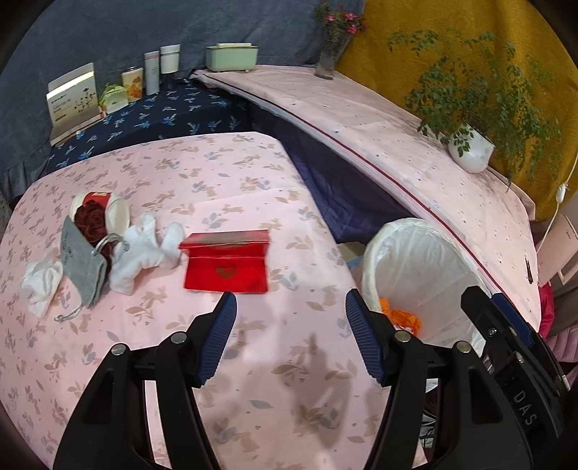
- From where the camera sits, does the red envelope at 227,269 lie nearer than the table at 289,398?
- No.
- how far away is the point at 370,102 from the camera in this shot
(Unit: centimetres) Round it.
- About 71cm.
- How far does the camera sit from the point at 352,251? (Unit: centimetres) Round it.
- About 64cm.
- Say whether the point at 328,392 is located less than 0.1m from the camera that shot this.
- No.
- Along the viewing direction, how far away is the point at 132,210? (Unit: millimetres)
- About 257mm.
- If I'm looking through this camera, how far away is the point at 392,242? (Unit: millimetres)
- About 339mm.
